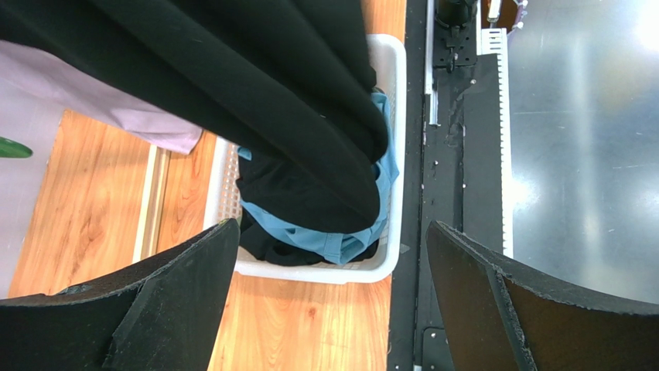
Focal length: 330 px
Ignoring sideways offset, the white basket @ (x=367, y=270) is ahead of the fingertips along the gripper's pointing direction by 0.100 meters.
With respect to the gripper tips, the lateral displacement of the white basket is 0.039 meters to the right.
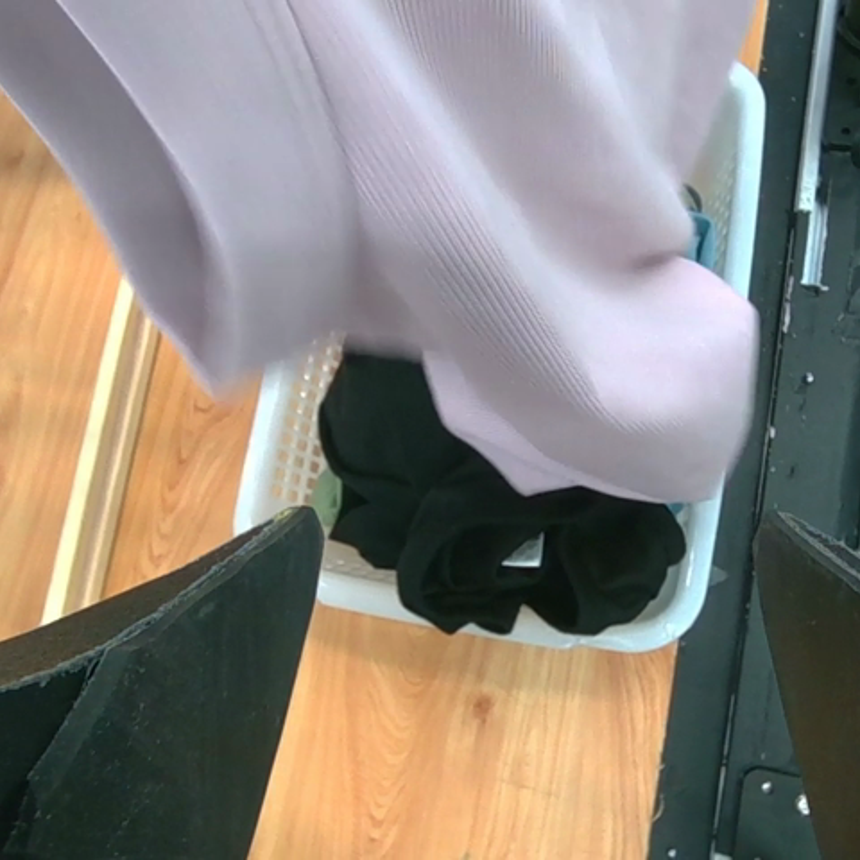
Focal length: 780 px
Ignoring sideways offset, the white basket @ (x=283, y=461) is ahead of the fingertips along the gripper's pointing direction by 0.199 meters.
With respect to the gripper tips, the lateral displacement of the white basket is 0.154 meters to the left.
